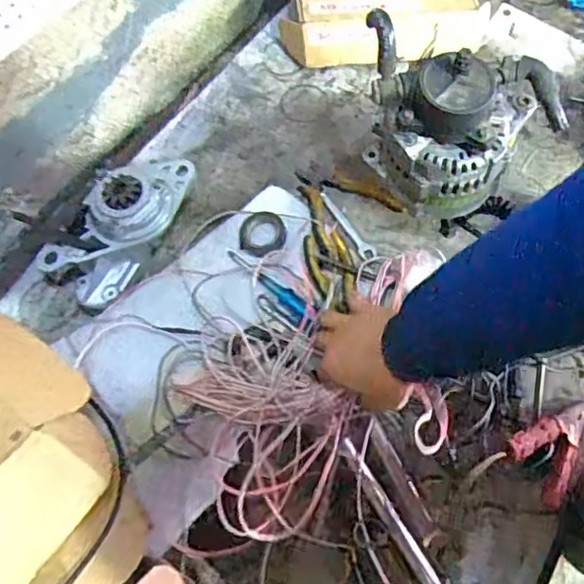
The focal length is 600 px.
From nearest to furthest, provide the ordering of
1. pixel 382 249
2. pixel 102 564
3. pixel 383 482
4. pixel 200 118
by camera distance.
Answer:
pixel 102 564, pixel 383 482, pixel 382 249, pixel 200 118

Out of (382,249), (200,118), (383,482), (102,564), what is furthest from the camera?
(200,118)

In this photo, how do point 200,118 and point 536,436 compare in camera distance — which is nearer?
point 536,436

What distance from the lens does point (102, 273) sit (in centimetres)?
77.1

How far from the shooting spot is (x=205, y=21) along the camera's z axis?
2.864 ft

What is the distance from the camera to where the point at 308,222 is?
0.758 m

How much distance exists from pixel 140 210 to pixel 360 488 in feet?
1.266

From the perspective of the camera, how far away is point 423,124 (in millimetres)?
578

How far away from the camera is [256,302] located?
0.752 metres

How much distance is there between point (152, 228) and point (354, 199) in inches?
9.96

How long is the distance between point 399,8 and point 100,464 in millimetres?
716

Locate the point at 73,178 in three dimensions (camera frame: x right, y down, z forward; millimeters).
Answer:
(-289, -163, 868)

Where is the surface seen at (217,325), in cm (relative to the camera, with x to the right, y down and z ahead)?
(-8.0, 3.1, 74.3)

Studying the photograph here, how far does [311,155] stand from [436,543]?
1.630 ft

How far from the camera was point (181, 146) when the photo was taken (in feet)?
2.771

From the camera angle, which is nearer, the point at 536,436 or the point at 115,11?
the point at 536,436

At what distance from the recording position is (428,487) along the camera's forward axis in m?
0.677

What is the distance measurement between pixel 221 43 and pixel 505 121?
517mm

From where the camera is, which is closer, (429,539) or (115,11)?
(429,539)

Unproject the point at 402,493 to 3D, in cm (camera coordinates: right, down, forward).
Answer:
(12.3, 20.5, 67.3)

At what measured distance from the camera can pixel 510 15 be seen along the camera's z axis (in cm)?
86.6

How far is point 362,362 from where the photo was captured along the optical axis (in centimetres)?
60.3

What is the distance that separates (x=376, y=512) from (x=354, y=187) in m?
0.383
